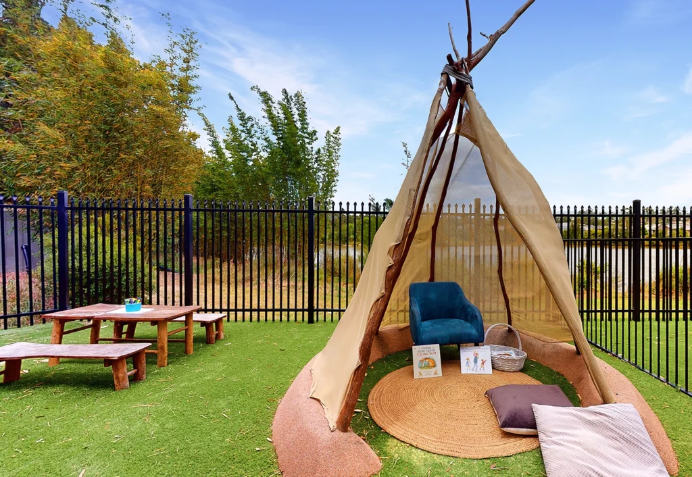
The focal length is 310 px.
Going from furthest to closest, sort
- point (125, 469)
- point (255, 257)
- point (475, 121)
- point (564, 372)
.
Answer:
point (255, 257) → point (564, 372) → point (475, 121) → point (125, 469)

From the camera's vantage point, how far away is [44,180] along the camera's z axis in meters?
7.72

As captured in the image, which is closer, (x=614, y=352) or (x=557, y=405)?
(x=557, y=405)

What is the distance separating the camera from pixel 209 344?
161 inches

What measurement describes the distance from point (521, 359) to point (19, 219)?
486 inches

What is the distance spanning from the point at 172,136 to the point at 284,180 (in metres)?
4.29

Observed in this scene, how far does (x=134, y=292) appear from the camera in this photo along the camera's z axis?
5566mm

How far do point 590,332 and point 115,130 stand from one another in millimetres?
11233

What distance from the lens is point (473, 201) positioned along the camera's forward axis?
3625mm

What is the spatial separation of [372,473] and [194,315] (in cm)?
335

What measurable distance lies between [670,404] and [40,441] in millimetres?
4756

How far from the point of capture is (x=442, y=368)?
3.24 meters

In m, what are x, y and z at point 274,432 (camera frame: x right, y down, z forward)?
(-0.48, 1.32, 2.08)

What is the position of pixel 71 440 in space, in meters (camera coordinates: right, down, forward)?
(-1.88, 1.38, 2.10)

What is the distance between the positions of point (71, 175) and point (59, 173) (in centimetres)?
25

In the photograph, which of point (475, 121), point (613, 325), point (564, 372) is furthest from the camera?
point (613, 325)

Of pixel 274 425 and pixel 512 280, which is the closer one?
pixel 274 425

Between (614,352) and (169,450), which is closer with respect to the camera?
(169,450)

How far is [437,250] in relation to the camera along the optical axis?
3924 millimetres

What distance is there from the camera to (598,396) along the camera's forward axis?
7.23 ft

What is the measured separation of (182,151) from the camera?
364 inches

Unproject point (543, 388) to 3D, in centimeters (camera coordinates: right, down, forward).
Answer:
(152, 115, 236)

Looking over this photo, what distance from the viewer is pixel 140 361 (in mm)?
2988
